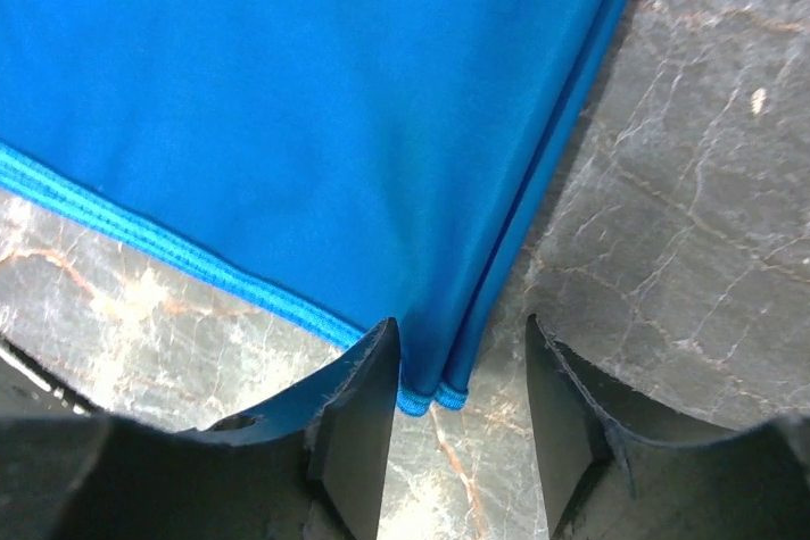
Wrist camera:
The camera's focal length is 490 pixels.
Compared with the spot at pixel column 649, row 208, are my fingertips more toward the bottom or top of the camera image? Bottom.
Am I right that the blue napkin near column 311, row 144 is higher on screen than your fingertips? Yes.
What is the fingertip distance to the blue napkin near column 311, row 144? 2.9 inches.
